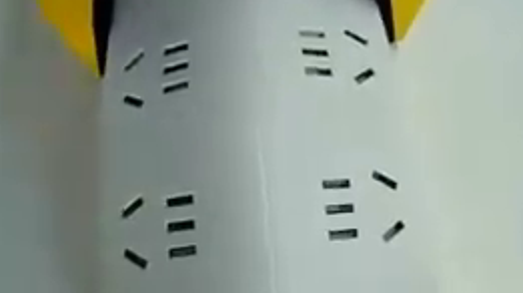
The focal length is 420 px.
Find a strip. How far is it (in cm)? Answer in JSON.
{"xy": [255, 241], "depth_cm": 10.1}
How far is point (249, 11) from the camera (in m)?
0.118
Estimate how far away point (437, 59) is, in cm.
15.0
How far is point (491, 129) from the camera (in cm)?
14.3
